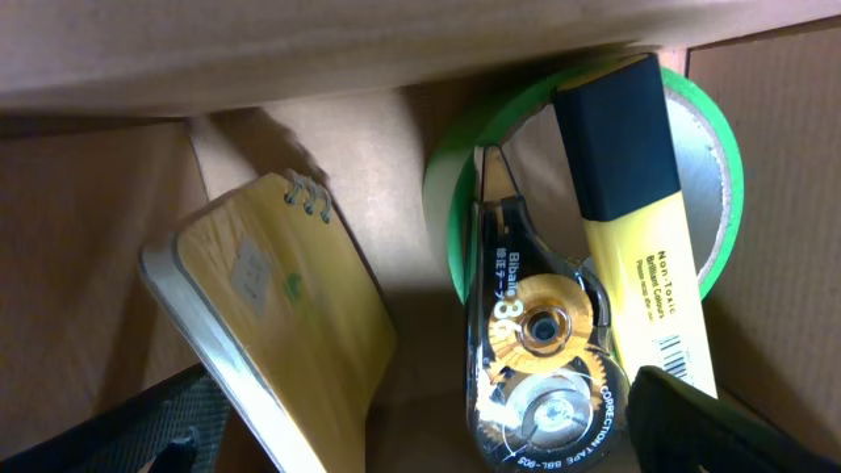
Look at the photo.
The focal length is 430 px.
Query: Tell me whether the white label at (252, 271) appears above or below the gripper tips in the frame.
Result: above
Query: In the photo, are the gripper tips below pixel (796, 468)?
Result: no
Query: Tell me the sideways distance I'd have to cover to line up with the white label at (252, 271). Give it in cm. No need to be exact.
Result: 4 cm left
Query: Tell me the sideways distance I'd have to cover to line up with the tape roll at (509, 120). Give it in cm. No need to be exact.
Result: 2 cm right
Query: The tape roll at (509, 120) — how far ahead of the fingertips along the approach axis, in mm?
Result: 33 mm
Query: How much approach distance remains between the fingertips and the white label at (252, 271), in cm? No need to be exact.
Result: 1 cm
